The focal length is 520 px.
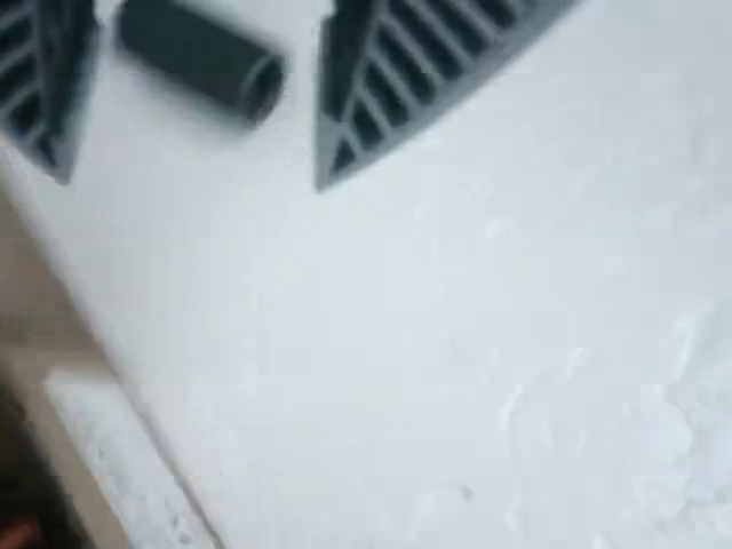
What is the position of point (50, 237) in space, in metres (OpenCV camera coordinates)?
(-0.121, -0.011, 0.204)

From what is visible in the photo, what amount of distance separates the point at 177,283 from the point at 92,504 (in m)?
0.094

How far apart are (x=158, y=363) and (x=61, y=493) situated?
6.1cm

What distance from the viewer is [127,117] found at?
0.209 metres

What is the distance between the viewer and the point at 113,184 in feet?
0.683

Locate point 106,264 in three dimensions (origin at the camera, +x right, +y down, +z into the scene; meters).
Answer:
(-0.100, -0.001, 0.207)

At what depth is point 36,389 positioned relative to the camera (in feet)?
0.661

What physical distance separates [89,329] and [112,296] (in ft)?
0.051

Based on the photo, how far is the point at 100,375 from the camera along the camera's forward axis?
0.680ft

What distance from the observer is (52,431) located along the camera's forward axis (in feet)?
0.667

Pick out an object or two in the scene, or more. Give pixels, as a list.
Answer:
- dark sleeve (201,55)

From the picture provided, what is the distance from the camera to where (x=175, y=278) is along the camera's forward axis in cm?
21.1

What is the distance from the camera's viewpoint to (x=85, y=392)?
8.12 inches

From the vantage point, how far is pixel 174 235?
0.211 metres

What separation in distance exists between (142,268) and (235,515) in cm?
10.9
